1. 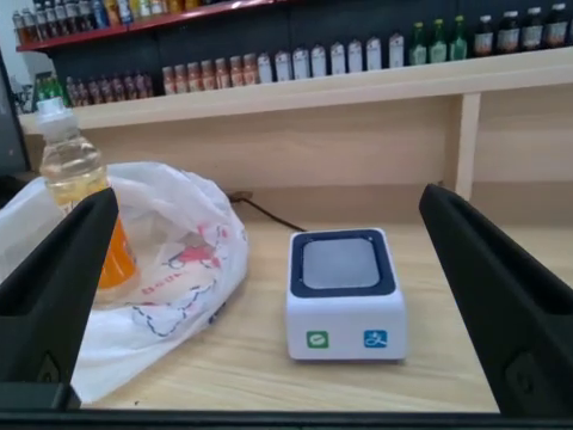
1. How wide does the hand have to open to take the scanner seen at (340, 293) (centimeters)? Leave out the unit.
9.1
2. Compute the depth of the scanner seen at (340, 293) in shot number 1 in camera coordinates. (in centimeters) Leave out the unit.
32.4
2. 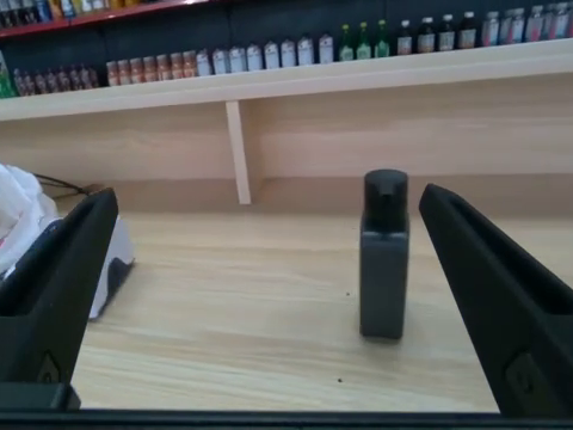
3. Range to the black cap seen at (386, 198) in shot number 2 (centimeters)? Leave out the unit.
27.9
